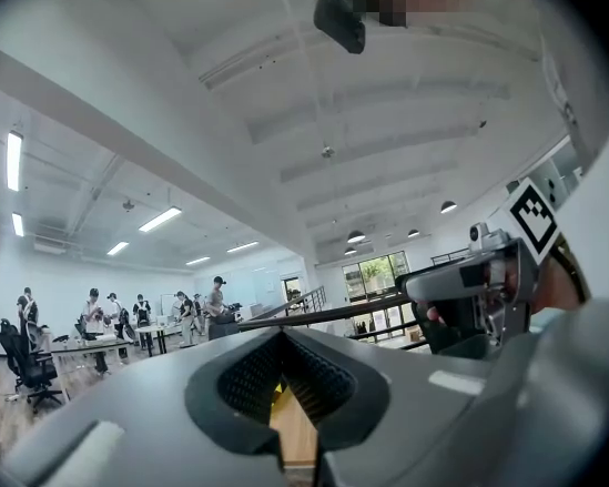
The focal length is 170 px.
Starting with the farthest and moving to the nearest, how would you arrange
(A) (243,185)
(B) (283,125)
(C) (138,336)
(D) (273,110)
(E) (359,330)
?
(E) (359,330) > (C) (138,336) > (B) (283,125) > (D) (273,110) > (A) (243,185)

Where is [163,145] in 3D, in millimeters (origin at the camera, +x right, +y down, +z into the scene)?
(-900, -660, 786)

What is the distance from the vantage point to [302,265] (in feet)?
20.011

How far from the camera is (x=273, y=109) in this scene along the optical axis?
219.0 centimetres

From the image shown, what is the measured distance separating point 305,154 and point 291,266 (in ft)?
13.187

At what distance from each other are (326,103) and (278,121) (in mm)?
842

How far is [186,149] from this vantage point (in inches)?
39.81

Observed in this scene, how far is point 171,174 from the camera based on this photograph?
0.972m

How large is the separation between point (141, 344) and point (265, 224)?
5585mm

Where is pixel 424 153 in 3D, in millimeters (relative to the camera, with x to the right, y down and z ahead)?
(3516, -2595, 4091)

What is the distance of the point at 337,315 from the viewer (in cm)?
119.8

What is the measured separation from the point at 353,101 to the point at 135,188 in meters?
4.502

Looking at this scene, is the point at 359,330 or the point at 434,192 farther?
the point at 359,330

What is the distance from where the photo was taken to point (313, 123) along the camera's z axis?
264.9 centimetres

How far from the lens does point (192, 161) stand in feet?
3.492

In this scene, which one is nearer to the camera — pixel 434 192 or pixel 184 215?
pixel 184 215

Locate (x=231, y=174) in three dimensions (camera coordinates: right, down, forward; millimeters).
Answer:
(-793, -772, 1671)

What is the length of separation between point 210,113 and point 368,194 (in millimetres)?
5247

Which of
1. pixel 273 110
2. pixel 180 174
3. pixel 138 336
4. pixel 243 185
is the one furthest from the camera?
pixel 138 336

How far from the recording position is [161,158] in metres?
0.804

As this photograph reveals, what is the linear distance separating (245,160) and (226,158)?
58.4 centimetres

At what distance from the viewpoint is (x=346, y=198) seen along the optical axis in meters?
5.434

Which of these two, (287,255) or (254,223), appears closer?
(254,223)
